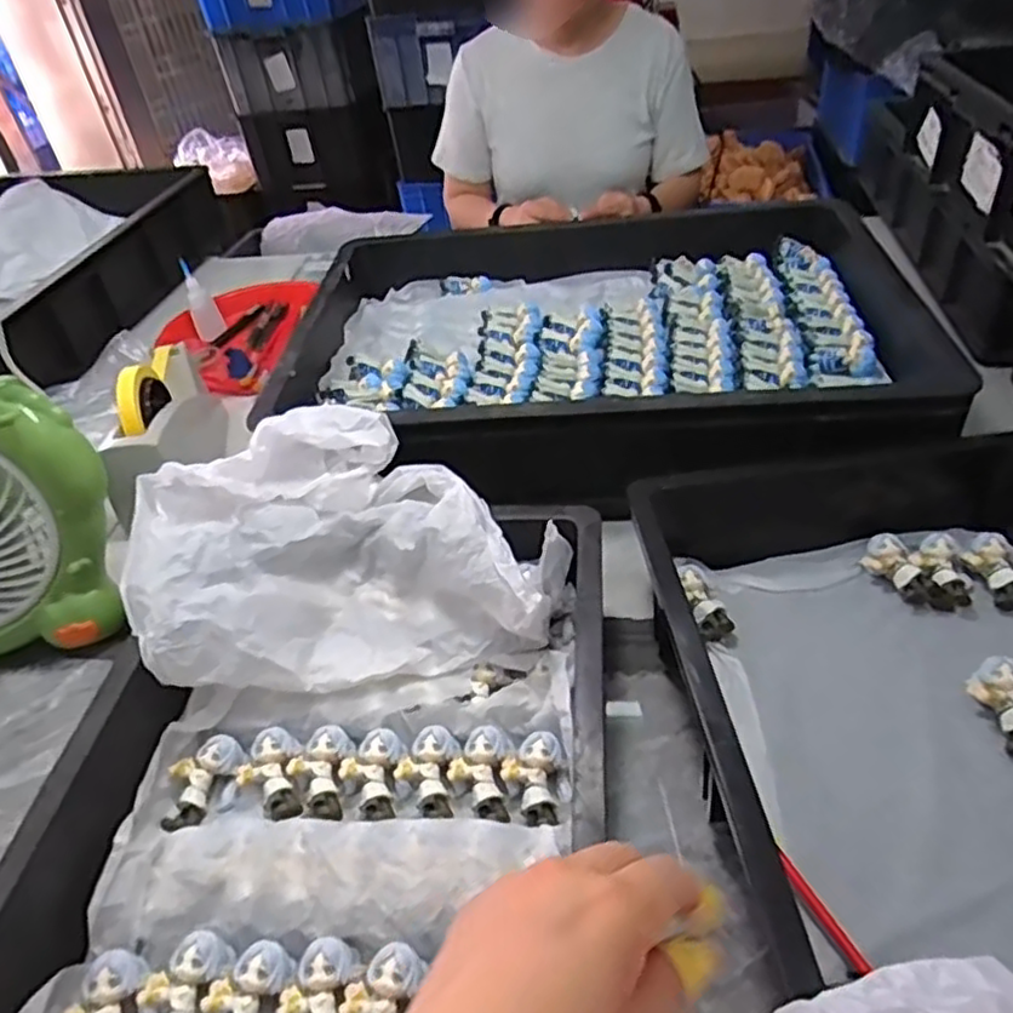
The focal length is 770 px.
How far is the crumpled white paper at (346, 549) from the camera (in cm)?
57.4
